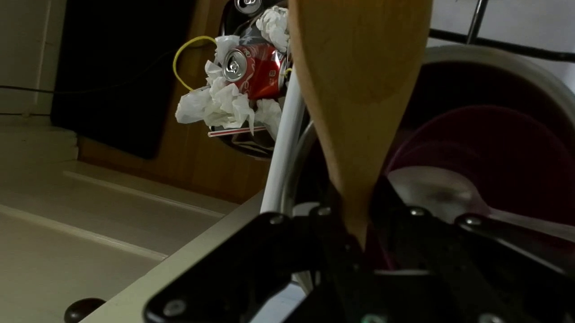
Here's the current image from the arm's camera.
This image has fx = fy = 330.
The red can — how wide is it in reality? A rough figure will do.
4 in.
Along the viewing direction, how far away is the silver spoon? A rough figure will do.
8 in.
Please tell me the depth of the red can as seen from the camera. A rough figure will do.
23 in.
